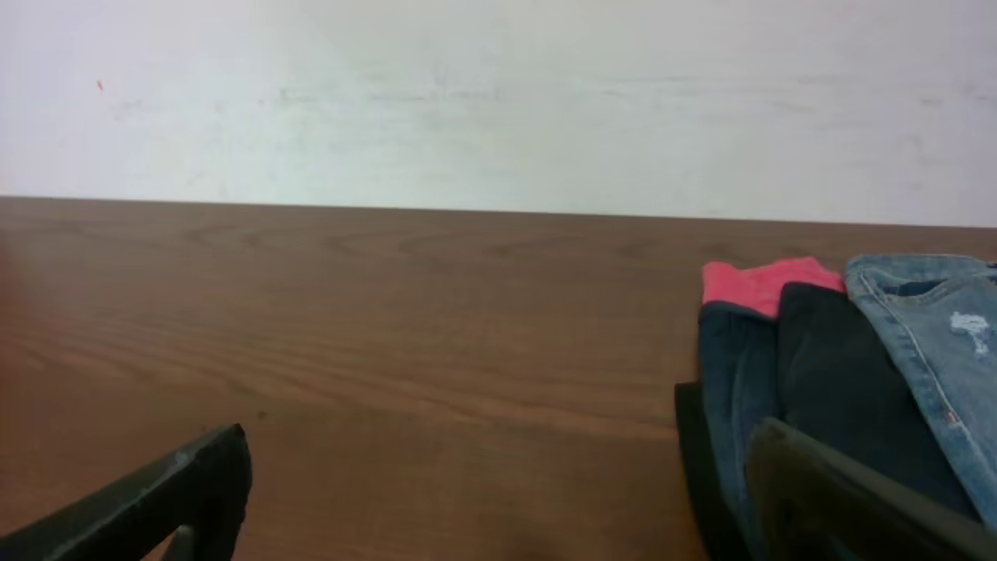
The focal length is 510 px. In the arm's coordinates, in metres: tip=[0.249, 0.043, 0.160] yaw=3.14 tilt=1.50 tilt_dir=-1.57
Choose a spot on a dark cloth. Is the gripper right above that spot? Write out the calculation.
Dark cloth: at (846, 398)
Spot straight below the gripper: below the image
Gap right in the image ≈ 0.185 m
Gap up in the image ≈ 0.145 m
Image right, in the arm's axes = (cos(yaw), sin(yaw)) = (cos(3.14), sin(3.14)) = (-1.000, 0.002)
Image up, in the arm's axes = (-sin(yaw), cos(yaw)) = (-0.002, -1.000)
Move = gap right × image right + gap up × image up = 0.185 × (-1.000, 0.002) + 0.145 × (-0.002, -1.000) = (-0.185, -0.145) m
Goal = tip + move = (0.249, 0.043) + (-0.185, -0.145) = (0.064, -0.102) m
Length of the move = √((-0.185)² + (-0.145)²) = 0.235 m
Lined up (within 0.02 m)? 0.235 ≥ 0.02, so no
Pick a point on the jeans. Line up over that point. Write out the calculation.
Jeans: at (923, 295)
Spot straight below the gripper: below the image
Gap right in the image ≈ 0.297 m
Gap up in the image ≈ 0.243 m
Image right, in the arm's axes = (cos(yaw), sin(yaw)) = (cos(3.14), sin(3.14)) = (-1.000, 0.002)
Image up, in the arm's axes = (-sin(yaw), cos(yaw)) = (-0.002, -1.000)
Move = gap right × image right + gap up × image up = 0.297 × (-1.000, 0.002) + 0.243 × (-0.002, -1.000) = (-0.297, -0.242) m
Goal = tip + move = (0.249, 0.043) + (-0.297, -0.242) = (-0.048, -0.199) m
Length of the move = √((-0.297)² + (-0.242)²) = 0.383 m
Lined up before moving (within 0.02 m)? 0.383 ≥ 0.02, so no
